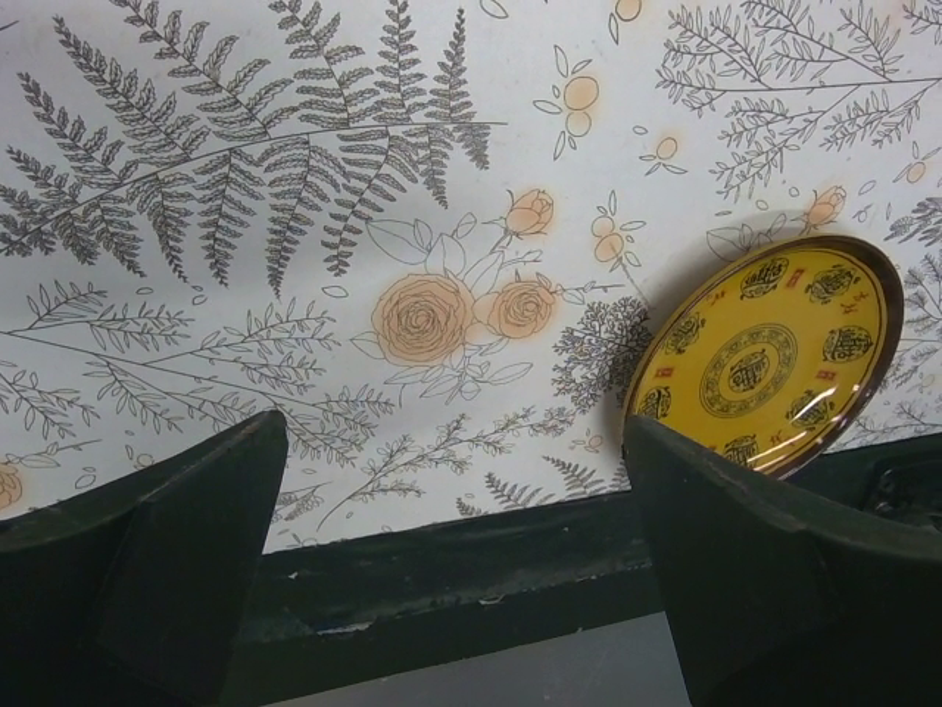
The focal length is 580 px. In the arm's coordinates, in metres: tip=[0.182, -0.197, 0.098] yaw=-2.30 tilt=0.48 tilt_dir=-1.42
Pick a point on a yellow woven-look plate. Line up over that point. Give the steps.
Yellow woven-look plate: at (776, 352)
Going straight down, the gripper lands at: (388, 303)
Offset right in the picture ≈ 0.190 m
Offset up in the picture ≈ -0.048 m
Picture right, in the arm's axes = (cos(yaw), sin(yaw)) = (cos(-2.30), sin(-2.30)) = (-0.666, -0.746)
Picture up, in the arm's axes = (-sin(yaw), cos(yaw)) = (0.746, -0.666)
Move = offset right * picture right + offset up * picture up = 0.190 * (-0.666, -0.746) + (-0.048) * (0.746, -0.666) = (-0.162, -0.110) m
Goal = tip + move = (0.182, -0.197) + (-0.162, -0.110) = (0.020, -0.307) m
Distance to move = sqrt((-0.162)^2 + (-0.110)^2) = 0.196 m
Lined up to begin with (within 0.02 m)? 0.196 >= 0.02, so no
